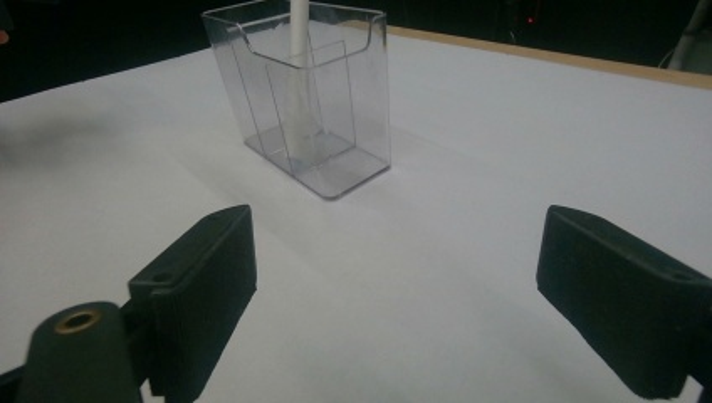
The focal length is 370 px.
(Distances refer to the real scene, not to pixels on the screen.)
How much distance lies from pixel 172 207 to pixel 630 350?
0.829 feet

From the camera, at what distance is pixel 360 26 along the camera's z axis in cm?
22.5

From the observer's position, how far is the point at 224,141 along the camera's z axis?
1.049 feet

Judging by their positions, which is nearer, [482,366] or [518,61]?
[482,366]

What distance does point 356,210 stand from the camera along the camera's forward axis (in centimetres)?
22.9

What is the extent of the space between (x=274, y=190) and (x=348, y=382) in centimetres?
14.5

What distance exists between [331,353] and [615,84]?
37.4 cm

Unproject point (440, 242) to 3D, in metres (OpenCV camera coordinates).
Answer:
(0.047, 0.023, 0.201)

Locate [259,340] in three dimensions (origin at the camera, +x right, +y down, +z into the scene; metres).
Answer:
(-0.043, 0.062, 0.162)

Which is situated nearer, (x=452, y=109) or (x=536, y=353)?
(x=536, y=353)

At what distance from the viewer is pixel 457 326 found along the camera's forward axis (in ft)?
0.522

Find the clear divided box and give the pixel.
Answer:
[306, 101]

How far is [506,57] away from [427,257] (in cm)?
34.4

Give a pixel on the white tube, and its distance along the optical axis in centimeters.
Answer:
(298, 76), 19.0 centimeters

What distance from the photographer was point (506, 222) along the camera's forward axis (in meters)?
0.209

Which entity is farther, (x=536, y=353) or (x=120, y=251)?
(x=120, y=251)

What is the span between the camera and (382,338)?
0.517 ft

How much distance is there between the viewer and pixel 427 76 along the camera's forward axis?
404mm

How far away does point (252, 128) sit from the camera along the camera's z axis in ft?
0.910
